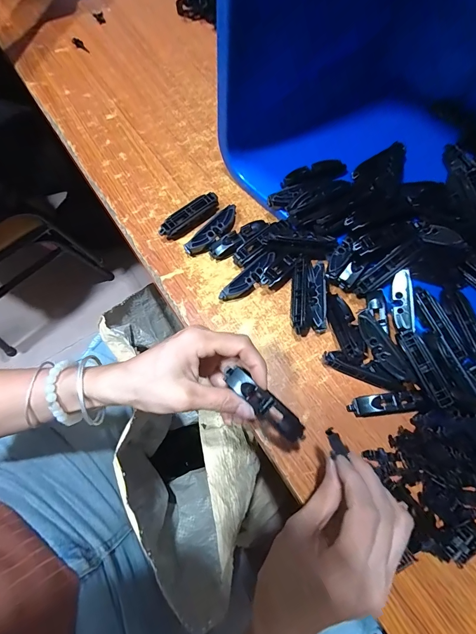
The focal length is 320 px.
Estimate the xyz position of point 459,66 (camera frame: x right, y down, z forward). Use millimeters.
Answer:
(303, -343, 434)

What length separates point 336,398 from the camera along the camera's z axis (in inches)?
12.48

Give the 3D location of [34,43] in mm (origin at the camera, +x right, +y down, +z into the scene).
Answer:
(-300, -403, 468)

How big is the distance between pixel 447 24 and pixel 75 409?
0.60 metres

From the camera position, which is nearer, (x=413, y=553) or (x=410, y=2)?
(x=413, y=553)

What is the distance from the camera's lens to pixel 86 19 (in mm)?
499

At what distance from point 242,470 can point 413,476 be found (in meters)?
0.17

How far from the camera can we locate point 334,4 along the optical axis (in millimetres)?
317

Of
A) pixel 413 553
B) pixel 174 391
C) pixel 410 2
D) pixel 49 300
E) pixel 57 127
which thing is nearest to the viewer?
pixel 174 391

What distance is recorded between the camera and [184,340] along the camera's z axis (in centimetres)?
23.2

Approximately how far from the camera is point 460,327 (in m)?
0.32

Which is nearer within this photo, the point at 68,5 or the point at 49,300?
the point at 68,5

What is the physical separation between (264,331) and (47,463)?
301mm

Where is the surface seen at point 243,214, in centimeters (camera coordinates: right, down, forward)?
(0.6, -12.5, 38.9)

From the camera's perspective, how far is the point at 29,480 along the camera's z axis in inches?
14.13

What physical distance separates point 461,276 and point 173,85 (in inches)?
18.00

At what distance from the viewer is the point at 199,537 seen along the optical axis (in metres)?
0.41

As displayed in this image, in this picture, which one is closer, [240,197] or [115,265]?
[240,197]

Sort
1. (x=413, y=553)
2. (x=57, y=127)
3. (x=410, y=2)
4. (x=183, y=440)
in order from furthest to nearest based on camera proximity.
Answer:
(x=183, y=440) > (x=57, y=127) > (x=410, y=2) > (x=413, y=553)

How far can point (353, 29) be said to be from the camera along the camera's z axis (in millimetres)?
354

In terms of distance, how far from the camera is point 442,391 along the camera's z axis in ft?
0.95

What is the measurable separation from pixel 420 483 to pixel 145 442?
38.5 centimetres

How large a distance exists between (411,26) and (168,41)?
1.146 feet
